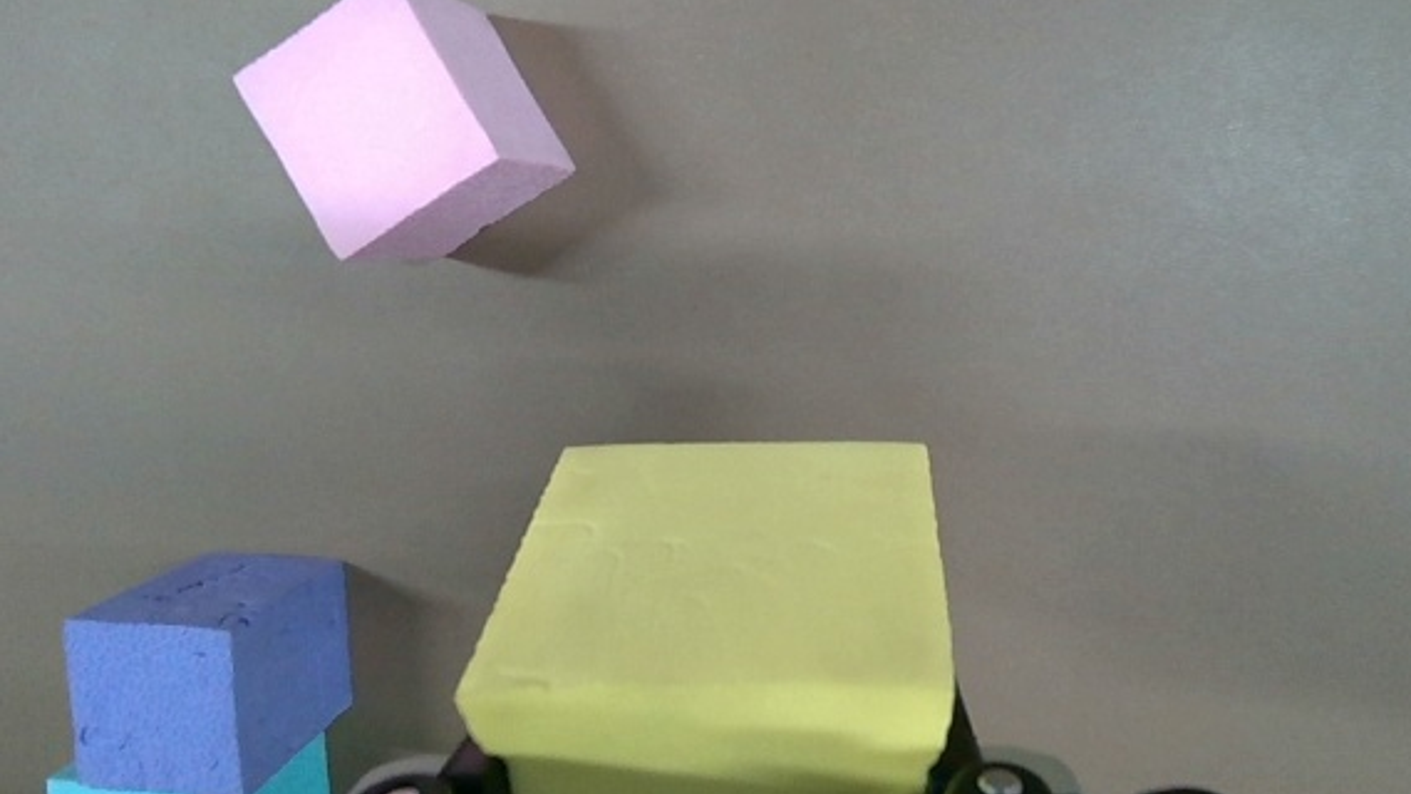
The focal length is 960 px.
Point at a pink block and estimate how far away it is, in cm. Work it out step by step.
Location: (400, 115)
Opposite edges: (334, 5), (470, 236)
Size in the image = √((470 − 334)² + (236 − 5)²) = 268 px
Actual size ≈ 8.0 cm
Distance from the camera = focal length × actual size / size in the image = 960 × 8.0 / 268 = 28.7 cm
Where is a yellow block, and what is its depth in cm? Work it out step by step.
Location: (707, 678)
Opposite edges: (460, 688), (953, 688)
Size in the image = 953 − 460 = 493 px
Actual size ≈ 6.1 cm
Distance from the camera = focal length × actual size / size in the image = 960 × 6.1 / 493 = 11.9 cm
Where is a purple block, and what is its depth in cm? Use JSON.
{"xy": [212, 671], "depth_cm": 30.1}
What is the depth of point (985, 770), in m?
0.117
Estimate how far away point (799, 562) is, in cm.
14.2
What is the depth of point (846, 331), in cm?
31.9
